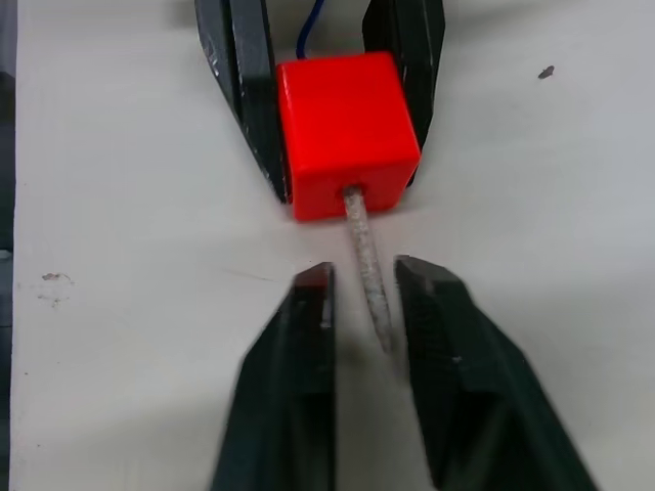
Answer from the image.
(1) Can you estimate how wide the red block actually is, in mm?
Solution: 29 mm.
